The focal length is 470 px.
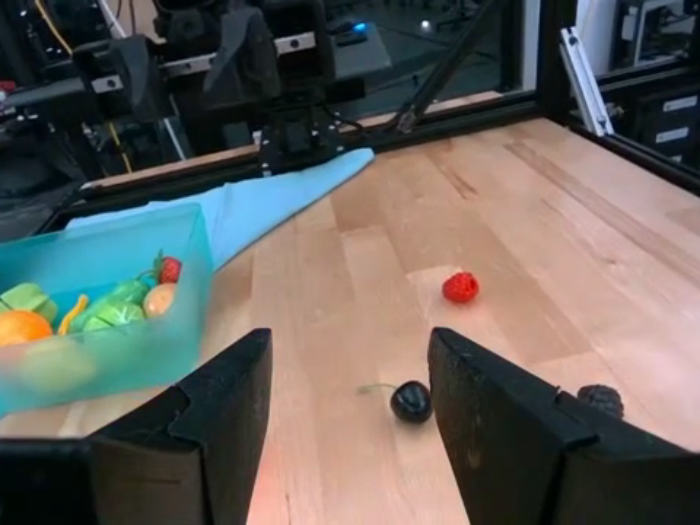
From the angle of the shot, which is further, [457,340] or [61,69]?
[61,69]

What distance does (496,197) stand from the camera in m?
0.511

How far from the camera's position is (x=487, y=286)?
15.26 inches

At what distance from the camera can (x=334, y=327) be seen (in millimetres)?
373

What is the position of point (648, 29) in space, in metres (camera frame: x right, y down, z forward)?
(1.760, -1.380, 2.948)

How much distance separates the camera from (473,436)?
85mm

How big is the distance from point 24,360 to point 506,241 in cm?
40.1

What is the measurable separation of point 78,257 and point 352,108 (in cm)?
61.5

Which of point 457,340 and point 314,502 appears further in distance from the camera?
point 314,502

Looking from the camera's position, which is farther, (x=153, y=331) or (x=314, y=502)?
(x=153, y=331)

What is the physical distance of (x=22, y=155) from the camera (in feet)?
8.100

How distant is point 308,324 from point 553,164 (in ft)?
1.171

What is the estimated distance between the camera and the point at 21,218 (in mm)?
3075

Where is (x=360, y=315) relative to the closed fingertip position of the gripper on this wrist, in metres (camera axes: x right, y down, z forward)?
(0.007, 0.023, 0.271)

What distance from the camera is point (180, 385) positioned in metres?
0.073

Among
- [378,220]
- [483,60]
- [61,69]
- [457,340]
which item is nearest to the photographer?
[457,340]

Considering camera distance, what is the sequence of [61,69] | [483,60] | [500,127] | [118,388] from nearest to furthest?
[118,388] < [500,127] < [61,69] < [483,60]

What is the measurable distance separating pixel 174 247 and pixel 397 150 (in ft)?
1.126

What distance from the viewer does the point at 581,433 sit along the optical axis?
0.209 ft

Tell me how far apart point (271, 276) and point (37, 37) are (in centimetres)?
92.3

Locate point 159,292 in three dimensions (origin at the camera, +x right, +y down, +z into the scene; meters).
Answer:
(-0.160, 0.025, 0.383)

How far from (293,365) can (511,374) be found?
0.905 ft

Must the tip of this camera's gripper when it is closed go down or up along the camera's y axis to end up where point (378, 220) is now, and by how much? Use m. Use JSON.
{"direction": "up", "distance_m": 0.064}

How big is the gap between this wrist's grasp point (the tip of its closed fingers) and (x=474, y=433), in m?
0.035

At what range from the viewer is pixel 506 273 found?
1.308ft

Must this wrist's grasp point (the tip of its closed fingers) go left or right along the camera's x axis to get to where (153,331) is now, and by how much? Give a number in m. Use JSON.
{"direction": "left", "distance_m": 0.137}

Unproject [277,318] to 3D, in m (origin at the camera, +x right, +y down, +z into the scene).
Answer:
(-0.061, 0.047, 0.393)
